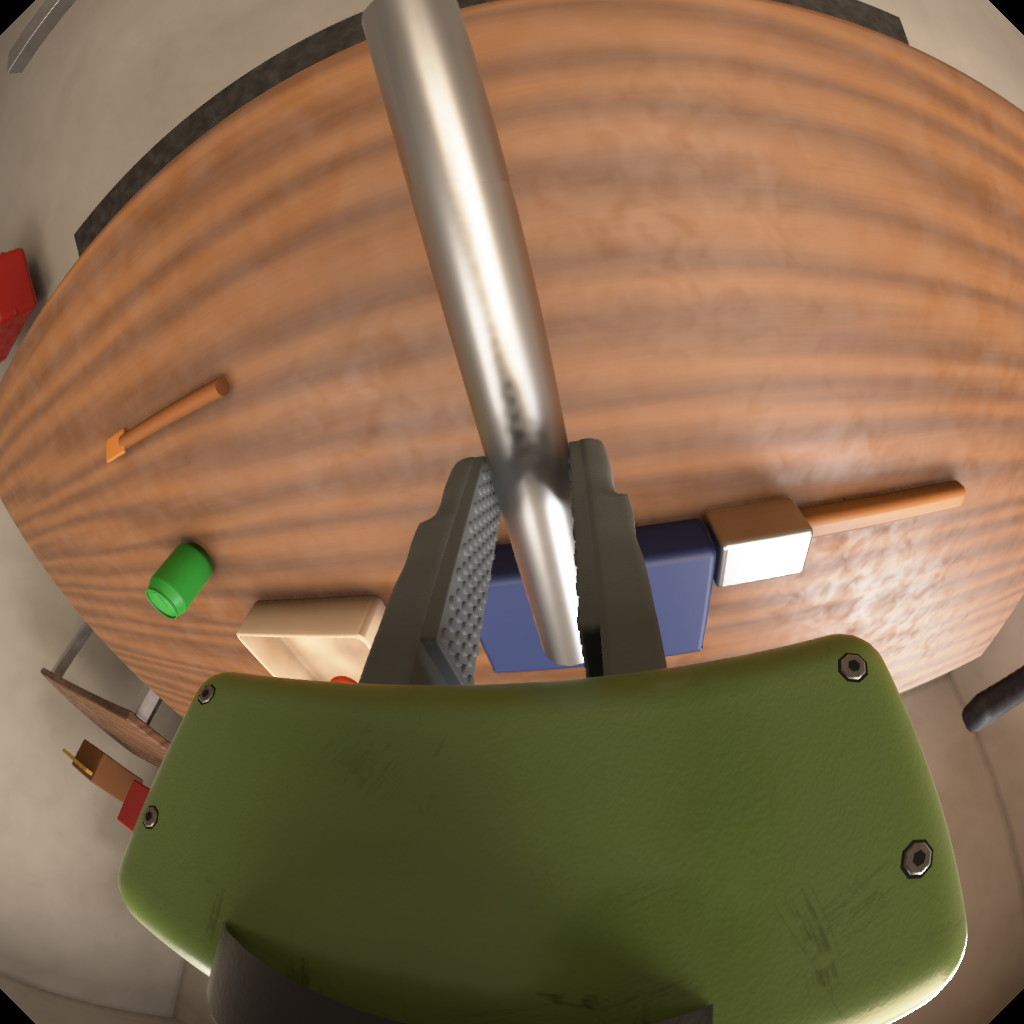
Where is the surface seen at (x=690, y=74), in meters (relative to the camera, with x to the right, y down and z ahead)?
(0.114, -0.279, 0.146)

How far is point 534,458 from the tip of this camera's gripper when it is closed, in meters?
0.028

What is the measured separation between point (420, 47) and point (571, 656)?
0.210 meters

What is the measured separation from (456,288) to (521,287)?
0.052 feet

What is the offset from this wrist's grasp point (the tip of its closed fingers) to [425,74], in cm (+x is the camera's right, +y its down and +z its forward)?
(-2.8, -8.1, -8.7)

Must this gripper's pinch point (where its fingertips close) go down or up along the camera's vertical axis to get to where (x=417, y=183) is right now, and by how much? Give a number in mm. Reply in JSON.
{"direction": "up", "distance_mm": 59}

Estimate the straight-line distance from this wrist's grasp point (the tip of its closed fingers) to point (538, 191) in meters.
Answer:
0.194

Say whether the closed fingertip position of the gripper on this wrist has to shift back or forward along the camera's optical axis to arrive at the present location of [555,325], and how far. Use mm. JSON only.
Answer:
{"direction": "forward", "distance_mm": 120}

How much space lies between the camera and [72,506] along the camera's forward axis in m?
0.420

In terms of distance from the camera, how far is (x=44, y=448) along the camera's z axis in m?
0.356

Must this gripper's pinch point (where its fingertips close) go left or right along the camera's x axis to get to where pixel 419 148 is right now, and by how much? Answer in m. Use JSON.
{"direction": "left", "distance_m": 0.029}

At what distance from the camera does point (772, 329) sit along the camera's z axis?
0.245m

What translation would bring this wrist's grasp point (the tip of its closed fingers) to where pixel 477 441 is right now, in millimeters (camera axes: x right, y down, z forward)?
(-34, -35, 177)

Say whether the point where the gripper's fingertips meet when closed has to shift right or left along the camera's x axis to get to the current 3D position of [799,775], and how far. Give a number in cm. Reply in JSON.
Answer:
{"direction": "right", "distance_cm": 2.1}

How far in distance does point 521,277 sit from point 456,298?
0.017 meters

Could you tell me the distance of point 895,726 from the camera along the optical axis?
28 millimetres

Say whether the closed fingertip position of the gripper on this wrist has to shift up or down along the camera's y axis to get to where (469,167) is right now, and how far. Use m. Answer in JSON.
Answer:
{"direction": "up", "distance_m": 0.059}

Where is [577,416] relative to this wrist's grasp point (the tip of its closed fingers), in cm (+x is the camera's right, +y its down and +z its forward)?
(4.0, -5.1, 15.8)

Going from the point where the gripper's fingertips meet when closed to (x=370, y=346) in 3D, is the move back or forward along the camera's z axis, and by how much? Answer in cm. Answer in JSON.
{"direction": "forward", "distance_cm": 13.6}

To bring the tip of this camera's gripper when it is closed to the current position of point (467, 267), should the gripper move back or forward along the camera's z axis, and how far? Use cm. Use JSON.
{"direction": "back", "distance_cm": 5.7}
